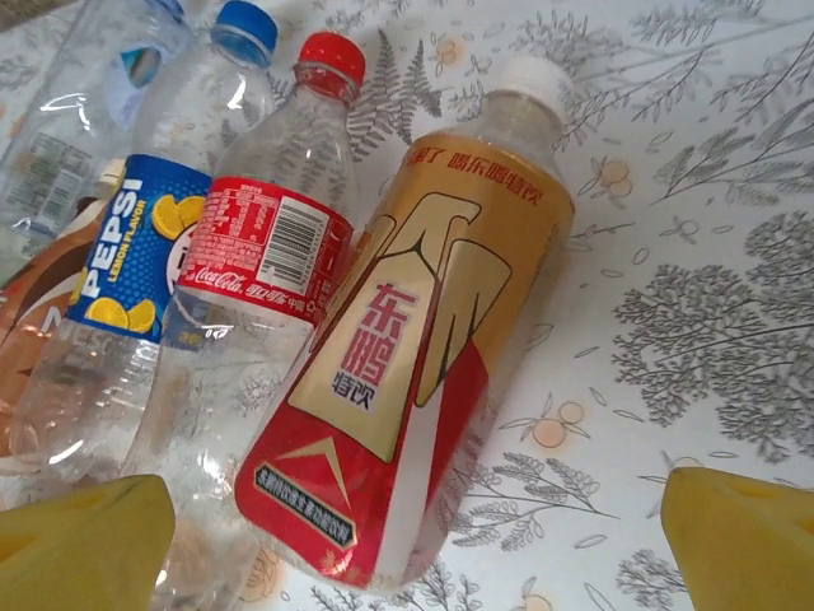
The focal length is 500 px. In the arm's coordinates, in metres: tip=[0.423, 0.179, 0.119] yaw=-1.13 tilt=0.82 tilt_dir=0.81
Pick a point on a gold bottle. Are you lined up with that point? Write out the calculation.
Gold bottle: pixel (420, 344)
Going straight down, the gripper lands at: (515, 479)
Error right in the picture ≈ -0.013 m
Error up in the picture ≈ 0.039 m
Picture right, in the arm's axes = (cos(yaw), sin(yaw)) = (cos(-1.13), sin(-1.13)) = (0.427, -0.904)
Picture up, in the arm's axes = (-sin(yaw), cos(yaw)) = (0.904, 0.427)
Move = error right × picture right + error up × picture up = -0.013 × (0.427, -0.904) + 0.039 × (0.904, 0.427) = (0.030, 0.028) m
Goal = tip + move = (0.423, 0.179) + (0.030, 0.028) = (0.453, 0.207) m
Length of the move = √(0.030² + 0.028²) = 0.041 m
Lined up (within 0.02 m)? 0.041 ≥ 0.02, so no
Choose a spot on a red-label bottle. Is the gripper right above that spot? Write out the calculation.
Red-label bottle: pixel (261, 255)
Going straight down, the gripper lands at: (515, 479)
Error right in the picture ≈ -0.075 m
Error up in the picture ≈ 0.080 m
Picture right, in the arm's axes = (cos(yaw), sin(yaw)) = (cos(-1.13), sin(-1.13)) = (0.427, -0.904)
Picture up, in the arm's axes = (-sin(yaw), cos(yaw)) = (0.904, 0.427)
Move = error right × picture right + error up × picture up = -0.075 × (0.427, -0.904) + 0.080 × (0.904, 0.427) = (0.040, 0.102) m
Goal = tip + move = (0.423, 0.179) + (0.040, 0.102) = (0.463, 0.281) m
Length of the move = √(0.040² + 0.102²) = 0.110 m
Lined up (within 0.02 m)? 0.110 ≥ 0.02, so no
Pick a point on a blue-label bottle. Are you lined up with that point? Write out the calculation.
Blue-label bottle: pixel (134, 242)
Going straight down, the gripper lands at: (515, 479)
Error right in the picture ≈ -0.139 m
Error up in the picture ≈ 0.097 m
Picture right, in the arm's axes = (cos(yaw), sin(yaw)) = (cos(-1.13), sin(-1.13)) = (0.427, -0.904)
Picture up, in the arm's axes = (-sin(yaw), cos(yaw)) = (0.904, 0.427)
Move = error right × picture right + error up × picture up = -0.139 × (0.427, -0.904) + 0.097 × (0.904, 0.427) = (0.028, 0.167) m
Goal = tip + move = (0.423, 0.179) + (0.028, 0.167) = (0.451, 0.346) m
Length of the move = √(0.028² + 0.167²) = 0.169 m
Lined up (within 0.02 m)? 0.169 ≥ 0.02, so no
